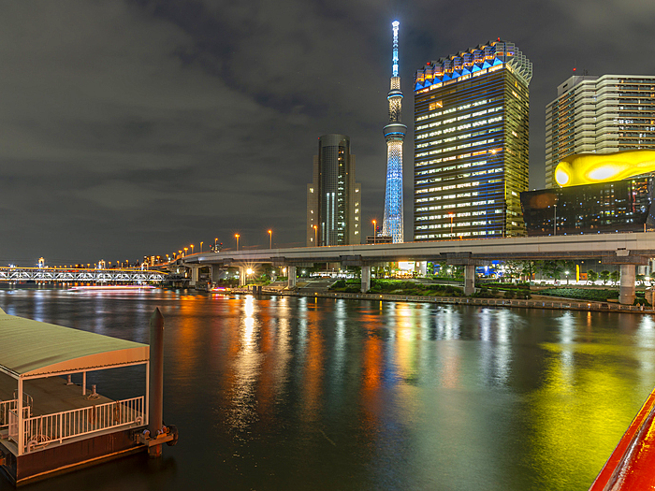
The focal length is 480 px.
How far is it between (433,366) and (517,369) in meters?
5.25

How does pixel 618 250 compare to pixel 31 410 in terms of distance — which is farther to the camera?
pixel 618 250

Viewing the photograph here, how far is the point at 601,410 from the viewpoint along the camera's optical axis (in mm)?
22707

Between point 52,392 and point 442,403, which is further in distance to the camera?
point 442,403

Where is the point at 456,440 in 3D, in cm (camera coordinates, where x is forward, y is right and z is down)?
(1873, 495, 758)

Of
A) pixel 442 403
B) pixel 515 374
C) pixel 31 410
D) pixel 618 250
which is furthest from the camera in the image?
pixel 618 250

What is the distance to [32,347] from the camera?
16422 millimetres

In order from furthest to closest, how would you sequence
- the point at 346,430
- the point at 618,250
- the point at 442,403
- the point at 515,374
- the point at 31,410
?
the point at 618,250 > the point at 515,374 > the point at 442,403 > the point at 346,430 > the point at 31,410

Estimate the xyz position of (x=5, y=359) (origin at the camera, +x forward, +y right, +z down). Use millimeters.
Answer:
(15355, -10547, 3747)

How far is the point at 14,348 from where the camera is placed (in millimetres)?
16589

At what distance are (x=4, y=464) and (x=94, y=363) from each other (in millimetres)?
3865

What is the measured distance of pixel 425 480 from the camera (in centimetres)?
1540

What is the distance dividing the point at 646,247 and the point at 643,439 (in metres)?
78.2

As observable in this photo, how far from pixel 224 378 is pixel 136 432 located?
12314 millimetres

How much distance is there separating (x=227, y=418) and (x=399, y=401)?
27.7 ft

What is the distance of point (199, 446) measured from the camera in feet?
58.2

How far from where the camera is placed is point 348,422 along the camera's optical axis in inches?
815

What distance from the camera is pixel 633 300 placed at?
70.2 meters

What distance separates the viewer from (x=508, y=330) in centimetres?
4924

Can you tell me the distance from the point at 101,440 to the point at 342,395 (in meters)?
12.7

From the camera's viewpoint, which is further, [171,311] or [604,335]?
[171,311]

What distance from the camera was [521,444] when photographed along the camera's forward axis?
18.3 meters

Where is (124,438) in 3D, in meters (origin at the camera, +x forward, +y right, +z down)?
(15.89, -6.80, 6.47)
